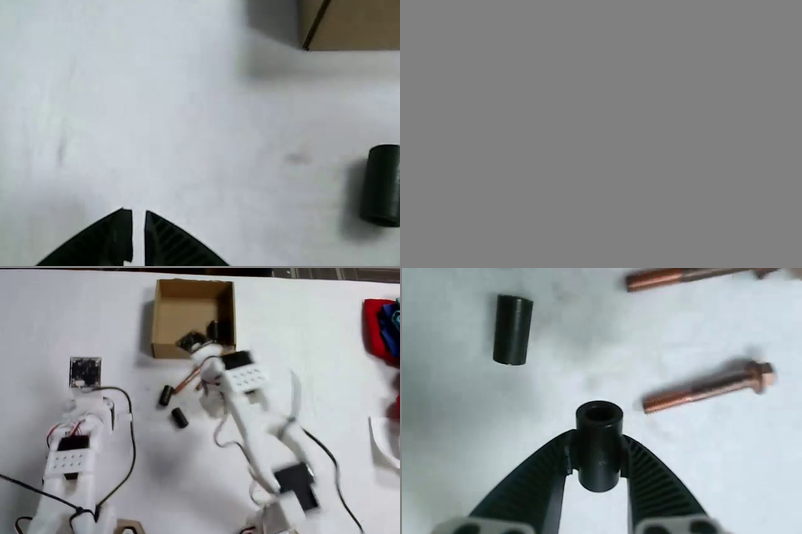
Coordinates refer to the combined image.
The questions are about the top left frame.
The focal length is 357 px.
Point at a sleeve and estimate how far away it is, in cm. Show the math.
Pixel: (380, 185)
Edge pixels: (379, 145), (379, 226)
Size in pixels = 226 - 145 = 81 px
Physical size: about 3.6 cm
Distance from the camera = focal length * physical size / size in pixels = 357 * 3.6 / 81 = 15.9 cm
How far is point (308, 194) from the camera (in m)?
0.172
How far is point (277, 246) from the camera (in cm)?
16.5
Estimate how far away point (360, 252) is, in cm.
16.0
